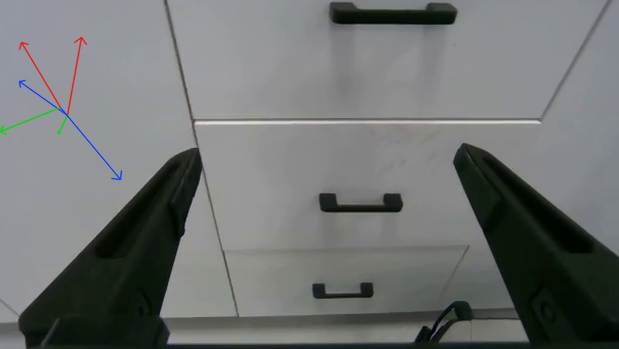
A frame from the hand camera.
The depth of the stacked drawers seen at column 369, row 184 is 400 mm.
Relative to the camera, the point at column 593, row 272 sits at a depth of 74 mm.
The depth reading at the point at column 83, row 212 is 405 mm.
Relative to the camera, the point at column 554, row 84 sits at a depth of 332 mm.
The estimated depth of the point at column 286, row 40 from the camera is 288 mm.
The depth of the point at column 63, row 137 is 337 mm.
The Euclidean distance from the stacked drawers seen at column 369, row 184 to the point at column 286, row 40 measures 193 mm.
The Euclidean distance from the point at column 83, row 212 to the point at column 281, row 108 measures 285 mm.
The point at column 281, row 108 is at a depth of 330 mm.
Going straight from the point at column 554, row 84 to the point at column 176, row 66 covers 366 mm.
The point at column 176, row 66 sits 296 mm from the camera.
